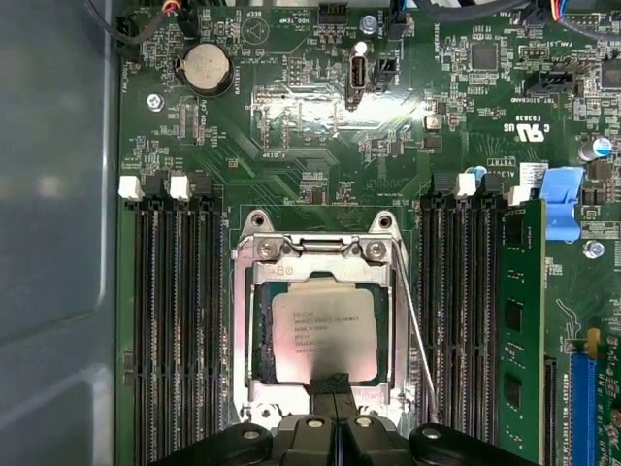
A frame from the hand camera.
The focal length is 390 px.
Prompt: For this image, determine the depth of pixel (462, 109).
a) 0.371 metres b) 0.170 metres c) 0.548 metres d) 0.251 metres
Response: b

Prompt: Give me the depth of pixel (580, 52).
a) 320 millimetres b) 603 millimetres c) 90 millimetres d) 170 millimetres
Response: d

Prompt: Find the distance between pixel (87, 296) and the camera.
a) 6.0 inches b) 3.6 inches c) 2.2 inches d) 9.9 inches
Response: a

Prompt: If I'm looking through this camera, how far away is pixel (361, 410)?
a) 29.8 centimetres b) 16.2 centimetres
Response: b

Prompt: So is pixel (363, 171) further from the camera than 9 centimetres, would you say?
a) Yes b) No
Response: a

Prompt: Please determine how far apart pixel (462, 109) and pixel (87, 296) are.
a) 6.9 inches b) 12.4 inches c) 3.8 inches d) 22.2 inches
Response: a

